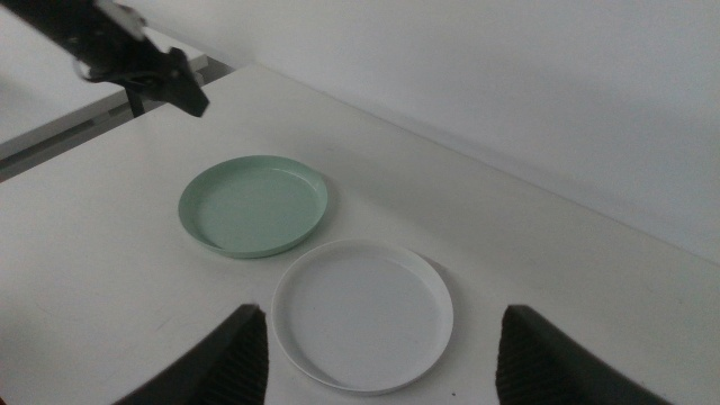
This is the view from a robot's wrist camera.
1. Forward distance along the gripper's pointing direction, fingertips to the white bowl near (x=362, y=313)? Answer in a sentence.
The forward distance from the fingertips along the gripper's pointing direction to the white bowl near (x=362, y=313) is 36.8 centimetres.
